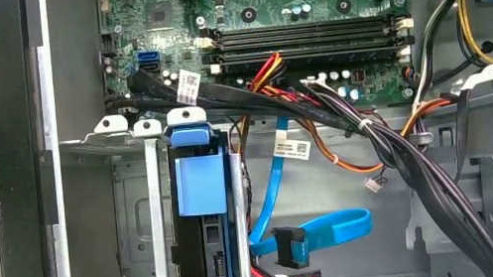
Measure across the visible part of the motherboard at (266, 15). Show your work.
True size ≈ 23.9 cm
Opposite edges: (100, 15), (407, 15)
Size in the image = 407 - 100 = 307 px
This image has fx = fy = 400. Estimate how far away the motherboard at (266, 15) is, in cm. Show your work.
Depth = focal length · true size / size in the image = 400 · 23.9 / 307 = 31.1 cm
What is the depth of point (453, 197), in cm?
21.7
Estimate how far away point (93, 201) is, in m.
0.274
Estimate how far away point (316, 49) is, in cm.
30.1
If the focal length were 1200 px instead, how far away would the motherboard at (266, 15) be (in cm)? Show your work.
Depth = focal length · true size / size in the image = 1200 · 23.9 / 307 = 93.4 cm
